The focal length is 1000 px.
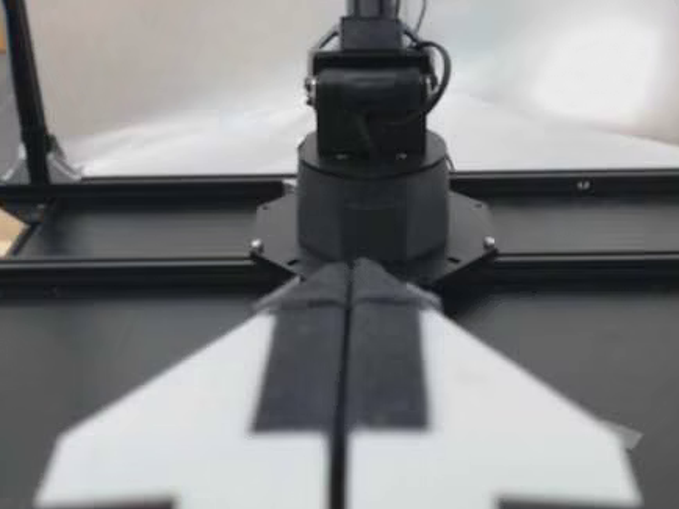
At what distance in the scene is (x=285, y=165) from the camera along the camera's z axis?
1.094 m

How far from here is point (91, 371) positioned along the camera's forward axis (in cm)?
72.9

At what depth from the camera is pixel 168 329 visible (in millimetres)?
782

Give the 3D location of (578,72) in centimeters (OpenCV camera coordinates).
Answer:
(27.1, -20.6, 114.1)

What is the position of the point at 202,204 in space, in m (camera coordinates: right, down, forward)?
(-0.139, -0.051, 1.016)

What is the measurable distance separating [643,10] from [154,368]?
690 millimetres

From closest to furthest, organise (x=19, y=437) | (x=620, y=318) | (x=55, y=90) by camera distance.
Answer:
1. (x=19, y=437)
2. (x=620, y=318)
3. (x=55, y=90)

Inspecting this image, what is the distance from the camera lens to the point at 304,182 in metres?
0.808

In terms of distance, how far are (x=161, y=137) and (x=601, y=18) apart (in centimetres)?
50.3

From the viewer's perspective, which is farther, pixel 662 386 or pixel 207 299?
pixel 207 299

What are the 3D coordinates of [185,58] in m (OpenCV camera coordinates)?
(-0.167, -0.212, 1.089)

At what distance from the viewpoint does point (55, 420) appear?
0.673m

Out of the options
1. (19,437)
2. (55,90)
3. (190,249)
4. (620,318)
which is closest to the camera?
(19,437)

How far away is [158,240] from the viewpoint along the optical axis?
0.939m

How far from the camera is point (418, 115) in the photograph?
2.453 feet

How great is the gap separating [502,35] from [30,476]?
0.748 metres

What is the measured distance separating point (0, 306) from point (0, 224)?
0.194 metres

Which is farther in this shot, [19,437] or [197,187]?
[197,187]

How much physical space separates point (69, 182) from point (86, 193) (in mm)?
22

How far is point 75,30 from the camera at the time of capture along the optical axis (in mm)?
1054

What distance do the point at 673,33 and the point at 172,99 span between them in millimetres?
554

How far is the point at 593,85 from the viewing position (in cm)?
114.5
